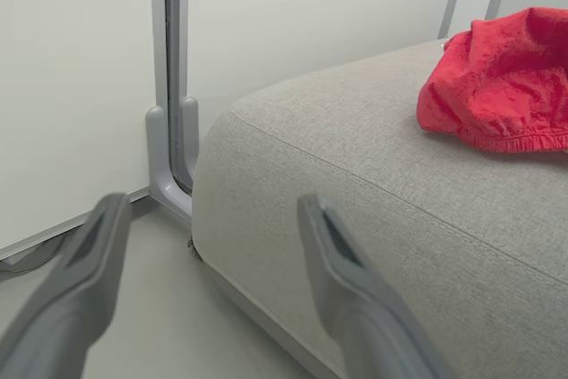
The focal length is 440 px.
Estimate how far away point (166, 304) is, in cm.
70.5
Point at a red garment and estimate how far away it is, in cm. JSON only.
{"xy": [526, 92], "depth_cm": 39.1}
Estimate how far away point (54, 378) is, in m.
0.07
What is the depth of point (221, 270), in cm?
60.0
